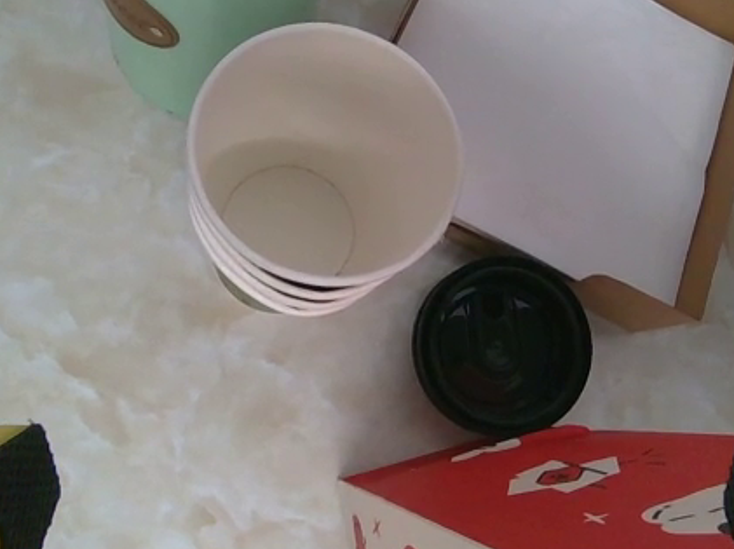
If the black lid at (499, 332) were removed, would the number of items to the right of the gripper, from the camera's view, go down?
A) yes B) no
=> A) yes
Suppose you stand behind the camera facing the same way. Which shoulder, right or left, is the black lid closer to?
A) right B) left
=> A) right
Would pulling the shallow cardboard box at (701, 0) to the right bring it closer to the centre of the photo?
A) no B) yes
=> A) no
